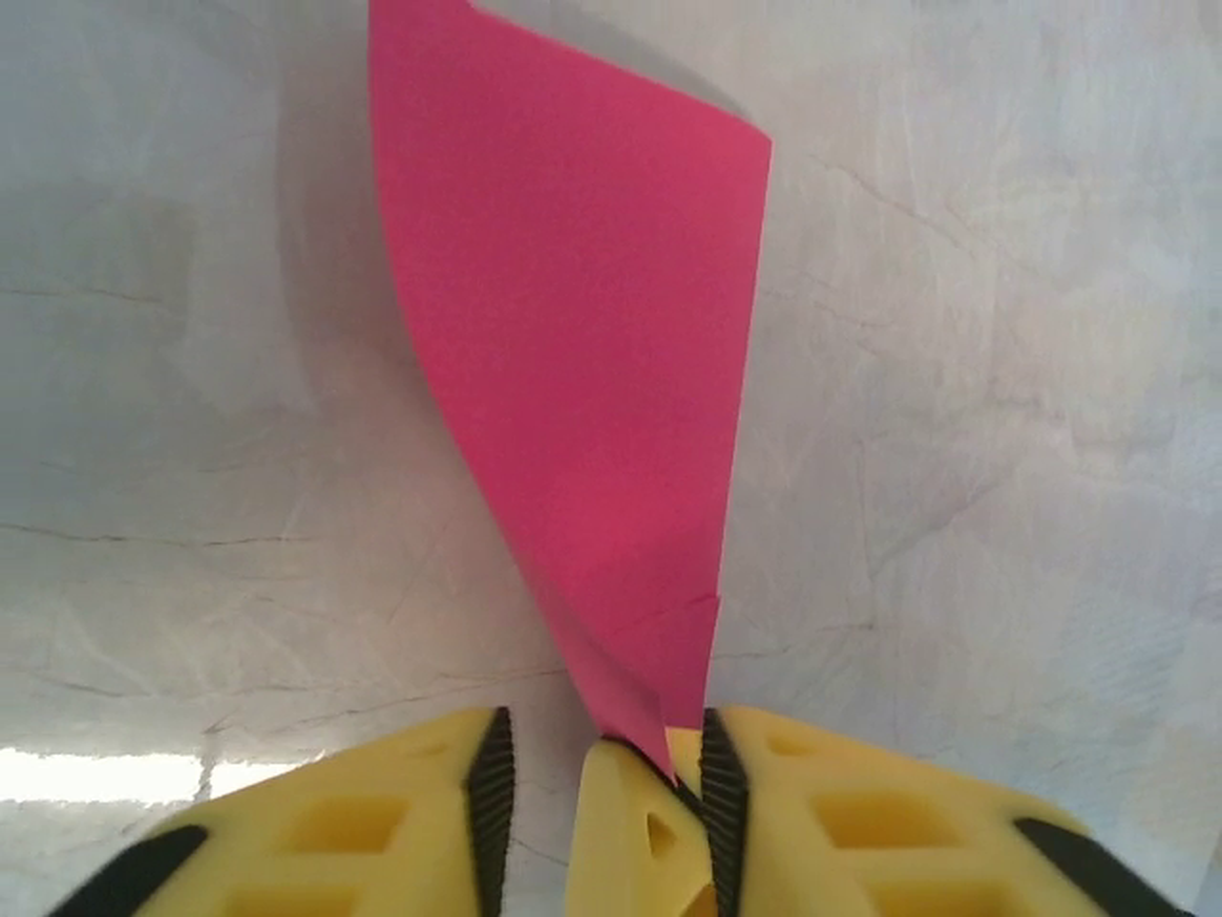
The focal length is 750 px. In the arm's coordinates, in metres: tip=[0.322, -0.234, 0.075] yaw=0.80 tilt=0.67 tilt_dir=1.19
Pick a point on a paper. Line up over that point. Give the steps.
Paper: pixel (575, 344)
Spot straight below the gripper: (422, 601)
Error right in the image ≈ 0.019 m
Error up in the image ≈ 0.046 m
Image right, in the arm's axes = (cos(yaw), sin(yaw)) = (cos(0.80), sin(0.80)) = (0.697, 0.717)
Image up, in the arm's axes = (-sin(yaw), cos(yaw)) = (-0.717, 0.697)
Move = error right * image right + error up * image up = 0.019 * (0.697, 0.717) + 0.046 * (-0.717, 0.697) = (-0.020, 0.046) m
Target = tip + move = (0.322, -0.234) + (-0.020, 0.046) = (0.302, -0.188) m
Distance to move = sqrt((-0.020)^2 + 0.046^2) = 0.050 m
Already lined up (within 0.02 m)? 0.050 >= 0.02, so no
